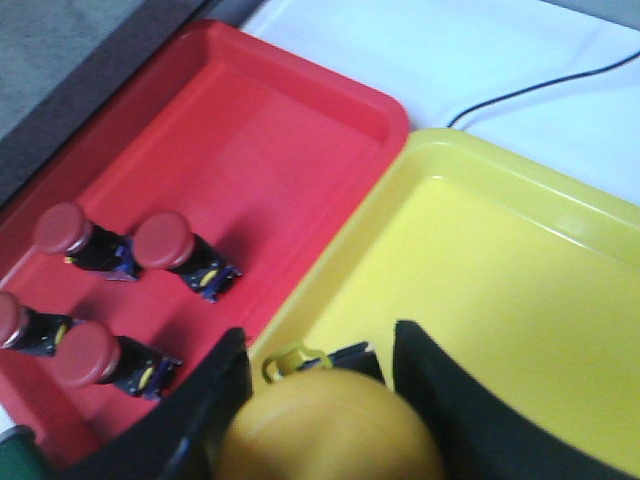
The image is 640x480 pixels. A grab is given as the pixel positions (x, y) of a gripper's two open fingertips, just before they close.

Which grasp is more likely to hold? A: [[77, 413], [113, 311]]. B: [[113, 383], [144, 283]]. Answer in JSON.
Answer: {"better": "A", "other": "finger_hits_object"}

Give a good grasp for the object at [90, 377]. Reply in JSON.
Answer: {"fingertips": [[95, 413], [136, 317]]}

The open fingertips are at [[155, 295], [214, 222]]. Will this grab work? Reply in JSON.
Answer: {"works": true}

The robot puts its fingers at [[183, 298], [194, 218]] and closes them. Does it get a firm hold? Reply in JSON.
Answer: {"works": true}

